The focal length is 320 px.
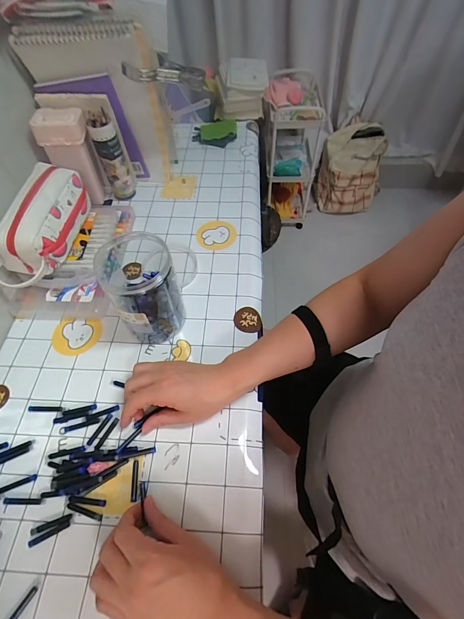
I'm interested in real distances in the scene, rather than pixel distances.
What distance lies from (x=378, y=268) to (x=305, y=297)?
1449mm

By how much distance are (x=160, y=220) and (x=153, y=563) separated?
1.894 feet

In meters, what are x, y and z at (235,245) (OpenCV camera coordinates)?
(0.006, -0.126, 0.635)

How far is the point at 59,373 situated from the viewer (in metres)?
0.497

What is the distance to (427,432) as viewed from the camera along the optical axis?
27.2cm

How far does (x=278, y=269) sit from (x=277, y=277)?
0.144 feet

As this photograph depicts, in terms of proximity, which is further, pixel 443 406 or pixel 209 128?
pixel 209 128

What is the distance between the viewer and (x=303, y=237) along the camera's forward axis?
1753 mm

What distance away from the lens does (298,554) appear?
3.090 feet

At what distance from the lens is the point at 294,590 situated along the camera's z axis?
874mm

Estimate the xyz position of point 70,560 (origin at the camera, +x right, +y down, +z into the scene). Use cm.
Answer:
(-18.4, 28.7, 36.9)

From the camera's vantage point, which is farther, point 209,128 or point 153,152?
point 209,128

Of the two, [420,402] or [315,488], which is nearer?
[420,402]

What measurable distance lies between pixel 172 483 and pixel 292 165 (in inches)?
56.78

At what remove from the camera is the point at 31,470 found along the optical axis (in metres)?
0.422

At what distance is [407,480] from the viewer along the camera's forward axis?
288mm

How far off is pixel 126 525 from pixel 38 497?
0.460 ft

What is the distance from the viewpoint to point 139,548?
321mm

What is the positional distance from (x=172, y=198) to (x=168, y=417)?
1.680ft

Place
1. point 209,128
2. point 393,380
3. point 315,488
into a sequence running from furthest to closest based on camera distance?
point 209,128 > point 315,488 > point 393,380

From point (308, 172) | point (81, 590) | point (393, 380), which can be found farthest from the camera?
point (308, 172)

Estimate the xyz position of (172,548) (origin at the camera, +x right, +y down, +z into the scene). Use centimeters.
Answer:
(-6.1, 24.5, 33.2)

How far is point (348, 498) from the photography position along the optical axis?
371 mm
